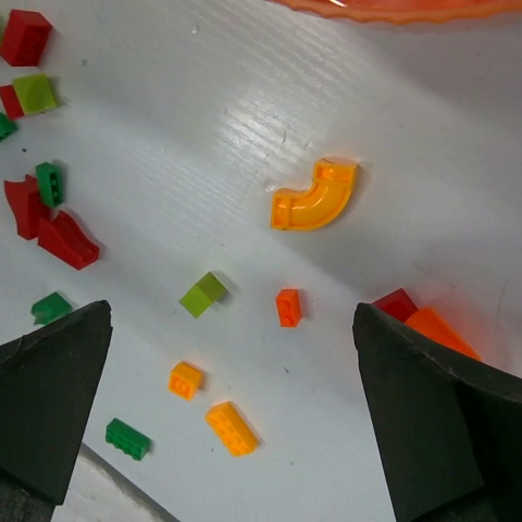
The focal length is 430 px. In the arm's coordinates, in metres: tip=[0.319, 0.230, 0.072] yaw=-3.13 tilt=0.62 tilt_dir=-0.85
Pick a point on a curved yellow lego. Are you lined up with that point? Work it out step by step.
Curved yellow lego: at (313, 209)
Going straight down, the gripper lands at: (289, 251)
Gap right in the image: about 0.013 m
Gap up in the image: about 0.024 m
Image right, in the arm's axes = (cos(yaw), sin(yaw)) = (cos(-3.13), sin(-3.13)) = (-1.000, -0.012)
Image up, in the arm's axes = (-sin(yaw), cos(yaw)) = (0.012, -1.000)
Move = gap right * image right + gap up * image up = 0.013 * (-1.000, -0.012) + 0.024 * (0.012, -1.000) = (-0.013, -0.024) m
Goal = tip + move = (0.319, 0.230) + (-0.013, -0.024) = (0.306, 0.206) m
Length of the move = sqrt((-0.013)^2 + (-0.024)^2) = 0.027 m
Lined up (within 0.02 m)? 0.027 >= 0.02, so no
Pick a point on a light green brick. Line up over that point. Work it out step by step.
Light green brick: at (209, 288)
Going straight down, the gripper lands at: (289, 251)
Gap right in the image: about -0.037 m
Gap up in the image: about -0.024 m
Image right, in the arm's axes = (cos(yaw), sin(yaw)) = (cos(-3.13), sin(-3.13)) = (-1.000, -0.012)
Image up, in the arm's axes = (-sin(yaw), cos(yaw)) = (0.012, -1.000)
Move = gap right * image right + gap up * image up = -0.037 * (-1.000, -0.012) + (-0.024) * (0.012, -1.000) = (0.037, 0.024) m
Goal = tip + move = (0.319, 0.230) + (0.037, 0.024) = (0.356, 0.254) m
Length of the move = sqrt(0.037^2 + 0.024^2) = 0.044 m
Lined up to begin with (within 0.02 m)? 0.044 >= 0.02, so no
